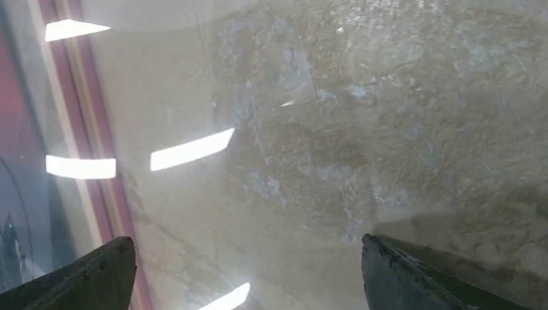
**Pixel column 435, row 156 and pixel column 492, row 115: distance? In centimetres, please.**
1.9

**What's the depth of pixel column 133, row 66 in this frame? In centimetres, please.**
22.1

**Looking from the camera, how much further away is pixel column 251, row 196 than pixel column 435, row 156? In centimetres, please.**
6.1

